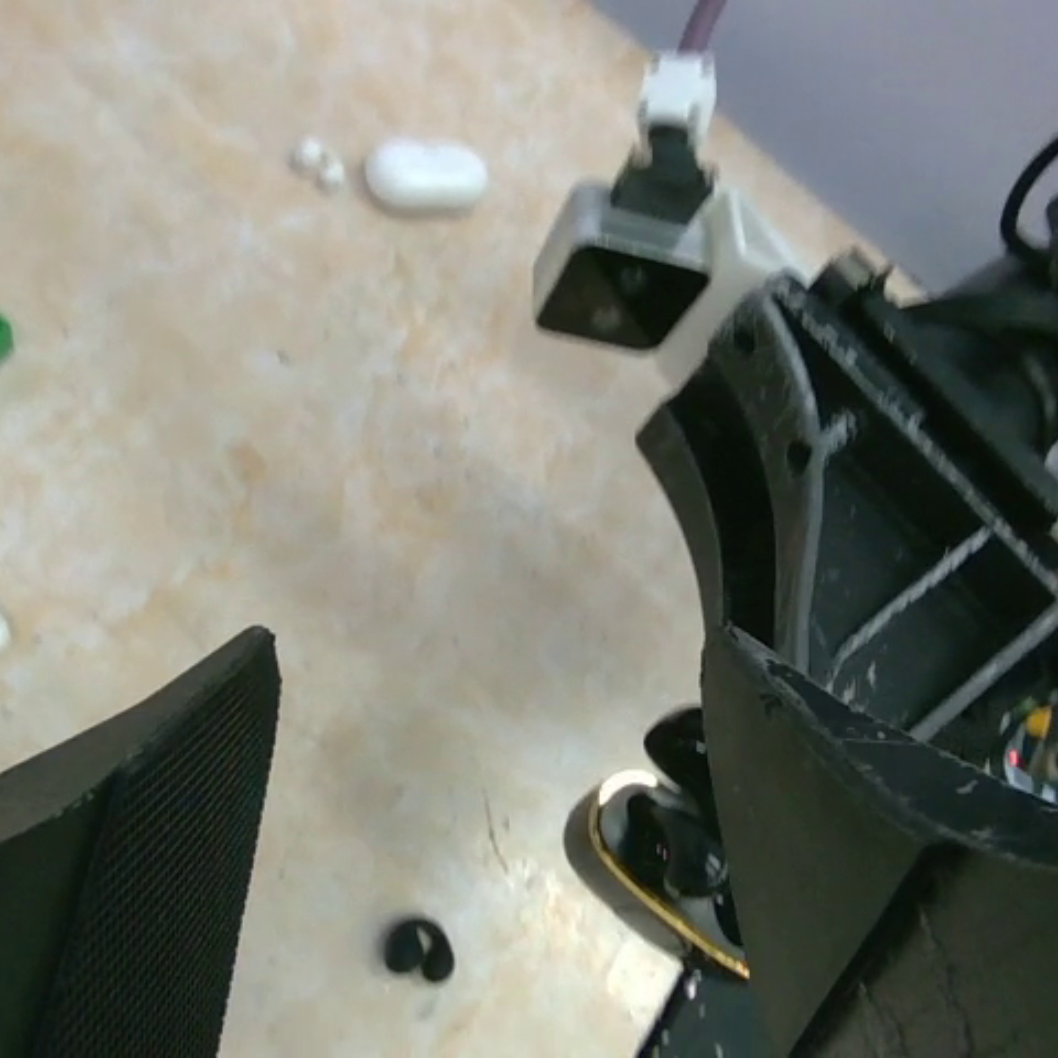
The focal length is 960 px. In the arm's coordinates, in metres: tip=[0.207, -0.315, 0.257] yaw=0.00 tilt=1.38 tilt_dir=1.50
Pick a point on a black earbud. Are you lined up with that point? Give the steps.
Black earbud: pixel (415, 942)
Spot straight below the gripper: (275, 878)
Gap right in the image ≈ 0.053 m
Gap up in the image ≈ -0.021 m
Image right, in the arm's axes = (cos(yaw), sin(yaw)) = (cos(0.00), sin(0.00)) = (1.000, 0.000)
Image up, in the arm's axes = (-sin(yaw), cos(yaw)) = (0.000, 1.000)
Move = gap right × image right + gap up × image up = 0.053 × (1.000, 0.000) + (-0.021) × (0.000, 1.000) = (0.053, -0.021) m
Goal = tip + move = (0.207, -0.315) + (0.053, -0.021) = (0.260, -0.336) m
Distance to move = √(0.053² + (-0.021)²) = 0.057 m
Lined up (within 0.02 m)? 0.057 ≥ 0.02, so no
